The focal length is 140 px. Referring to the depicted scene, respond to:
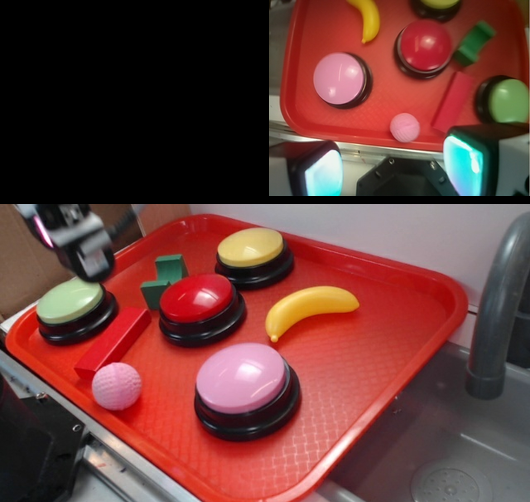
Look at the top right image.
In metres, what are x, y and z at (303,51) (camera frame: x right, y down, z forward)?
(-0.147, -0.080, 0.211)

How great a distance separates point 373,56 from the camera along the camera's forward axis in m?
0.21

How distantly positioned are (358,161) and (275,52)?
245mm

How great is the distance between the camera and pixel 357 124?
20.8 cm

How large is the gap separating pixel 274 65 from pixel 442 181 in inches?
13.15

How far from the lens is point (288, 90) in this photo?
0.20 m

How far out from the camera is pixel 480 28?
184 millimetres

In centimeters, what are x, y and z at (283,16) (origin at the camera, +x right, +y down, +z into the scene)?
(-20.7, -15.8, 22.7)

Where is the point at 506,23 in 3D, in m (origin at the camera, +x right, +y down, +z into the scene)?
(0.197, -0.132, 0.207)

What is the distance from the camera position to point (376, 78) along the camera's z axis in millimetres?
209

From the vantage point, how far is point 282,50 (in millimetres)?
223

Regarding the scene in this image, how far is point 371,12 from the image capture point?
0.19m

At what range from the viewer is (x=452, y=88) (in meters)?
0.20

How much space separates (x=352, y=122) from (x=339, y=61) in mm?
91

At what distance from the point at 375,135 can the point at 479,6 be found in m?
0.27

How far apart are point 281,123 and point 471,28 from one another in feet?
1.12

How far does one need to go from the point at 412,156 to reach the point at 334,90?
0.464ft

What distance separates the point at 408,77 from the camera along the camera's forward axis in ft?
0.68
